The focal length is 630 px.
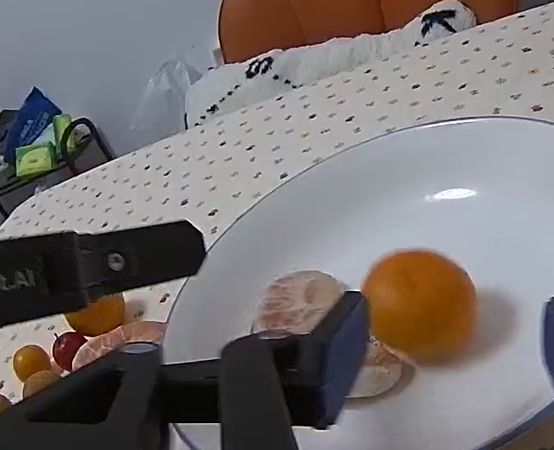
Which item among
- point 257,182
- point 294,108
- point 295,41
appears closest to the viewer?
point 257,182

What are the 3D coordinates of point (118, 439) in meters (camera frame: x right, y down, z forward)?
(-0.020, 0.026, 0.072)

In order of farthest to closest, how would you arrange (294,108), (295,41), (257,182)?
(295,41)
(294,108)
(257,182)

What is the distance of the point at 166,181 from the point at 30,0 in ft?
5.376

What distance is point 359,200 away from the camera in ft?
1.043

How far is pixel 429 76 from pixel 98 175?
14.03 inches

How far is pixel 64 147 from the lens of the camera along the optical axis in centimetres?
187.9

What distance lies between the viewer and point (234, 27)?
90.0cm

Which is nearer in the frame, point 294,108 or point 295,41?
point 294,108

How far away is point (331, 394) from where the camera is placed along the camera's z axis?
0.334ft

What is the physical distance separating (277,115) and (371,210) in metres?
0.241

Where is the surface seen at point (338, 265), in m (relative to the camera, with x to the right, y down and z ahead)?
(0.030, 0.020, 0.307)

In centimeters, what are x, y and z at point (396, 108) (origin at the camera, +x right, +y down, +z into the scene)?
(8.4, -8.3, 43.8)

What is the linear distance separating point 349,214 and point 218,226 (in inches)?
4.94

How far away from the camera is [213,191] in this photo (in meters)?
0.467

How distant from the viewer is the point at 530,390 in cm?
19.5

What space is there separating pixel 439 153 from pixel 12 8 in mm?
1960

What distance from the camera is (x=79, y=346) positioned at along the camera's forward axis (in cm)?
35.2

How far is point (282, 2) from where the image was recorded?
88.0 cm

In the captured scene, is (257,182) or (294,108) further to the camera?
(294,108)

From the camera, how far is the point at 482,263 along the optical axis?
0.851 ft

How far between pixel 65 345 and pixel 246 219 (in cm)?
13.6
